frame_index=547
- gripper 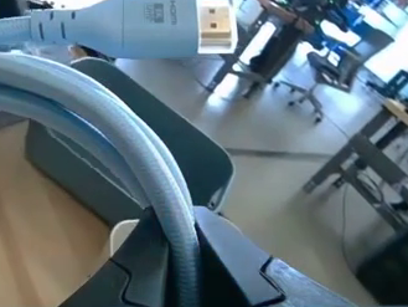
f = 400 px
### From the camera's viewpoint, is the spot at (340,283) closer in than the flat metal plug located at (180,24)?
No

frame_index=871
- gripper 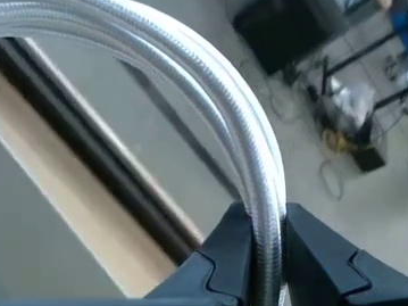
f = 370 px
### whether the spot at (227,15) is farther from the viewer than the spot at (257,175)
Yes

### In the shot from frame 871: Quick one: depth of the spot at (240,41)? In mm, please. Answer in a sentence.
The depth at the spot at (240,41) is 2529 millimeters.

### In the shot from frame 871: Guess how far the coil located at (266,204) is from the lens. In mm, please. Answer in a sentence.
As far as I can tell, the coil located at (266,204) is 91 millimeters from the camera.

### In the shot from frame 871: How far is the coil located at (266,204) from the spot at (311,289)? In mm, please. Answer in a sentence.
The Euclidean distance from the coil located at (266,204) to the spot at (311,289) measures 23 millimeters.

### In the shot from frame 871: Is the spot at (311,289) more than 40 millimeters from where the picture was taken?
Yes

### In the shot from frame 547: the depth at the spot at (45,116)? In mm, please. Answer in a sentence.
In camera coordinates, the spot at (45,116) has a depth of 89 millimeters.

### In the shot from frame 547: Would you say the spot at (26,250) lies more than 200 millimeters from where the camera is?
Yes

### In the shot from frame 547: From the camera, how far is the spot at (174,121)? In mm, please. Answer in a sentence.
The depth of the spot at (174,121) is 465 millimeters.

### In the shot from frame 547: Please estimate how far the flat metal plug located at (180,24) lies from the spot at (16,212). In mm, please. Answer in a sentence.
The Euclidean distance from the flat metal plug located at (180,24) to the spot at (16,212) measures 281 millimeters.

